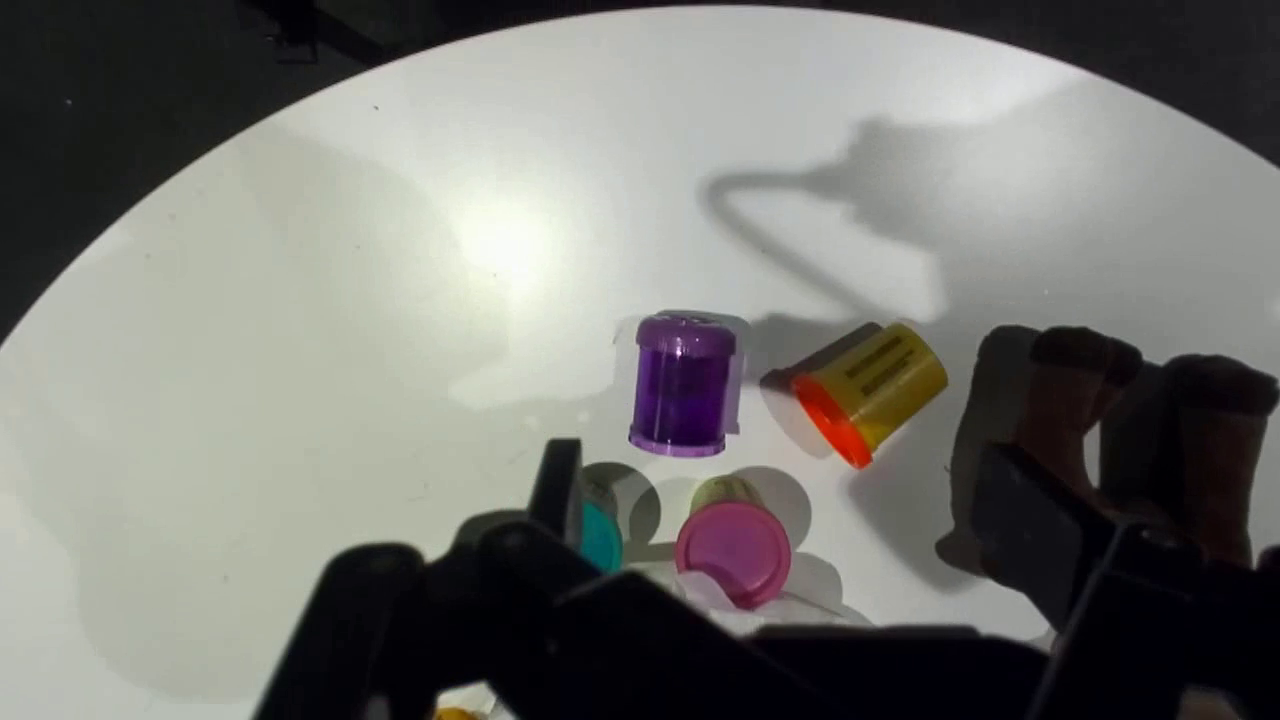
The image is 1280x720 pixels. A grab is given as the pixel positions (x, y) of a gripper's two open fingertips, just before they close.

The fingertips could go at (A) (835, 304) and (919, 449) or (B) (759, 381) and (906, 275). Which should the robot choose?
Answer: A

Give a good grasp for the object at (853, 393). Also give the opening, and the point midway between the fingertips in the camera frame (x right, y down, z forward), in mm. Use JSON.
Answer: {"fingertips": [[810, 448], [938, 322]], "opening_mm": 82, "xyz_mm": [106, 11, 342]}

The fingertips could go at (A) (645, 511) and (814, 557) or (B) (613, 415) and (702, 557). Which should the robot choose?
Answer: A

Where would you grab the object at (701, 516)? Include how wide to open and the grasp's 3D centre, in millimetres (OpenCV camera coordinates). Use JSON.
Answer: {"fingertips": [[653, 528], [799, 564]], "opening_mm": 72, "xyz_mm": [39, 88, 353]}

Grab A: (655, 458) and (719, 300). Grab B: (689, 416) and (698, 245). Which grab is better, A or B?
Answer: A

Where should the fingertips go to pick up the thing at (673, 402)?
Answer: [[616, 372], [748, 383]]

